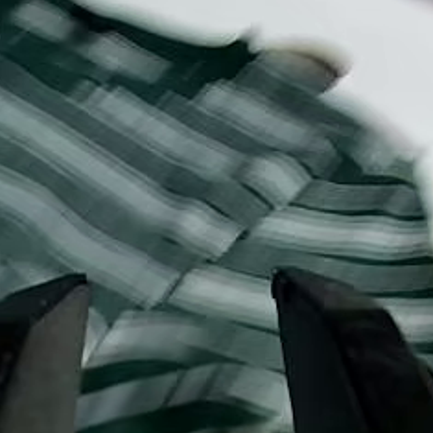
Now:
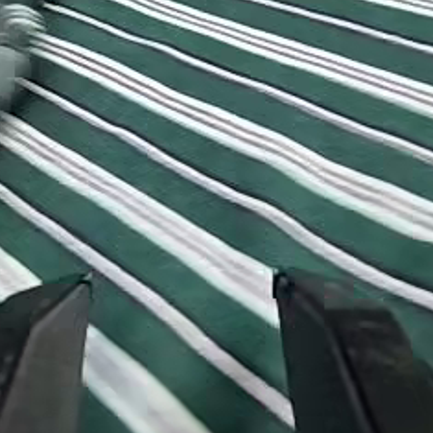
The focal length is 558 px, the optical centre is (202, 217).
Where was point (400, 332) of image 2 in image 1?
on the gripper
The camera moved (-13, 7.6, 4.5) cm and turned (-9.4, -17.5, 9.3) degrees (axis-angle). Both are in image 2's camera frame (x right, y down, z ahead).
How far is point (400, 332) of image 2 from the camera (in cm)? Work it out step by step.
In image 1: it moves with the camera, so can't triangulate
Depth by eye ≈ 7.2 cm
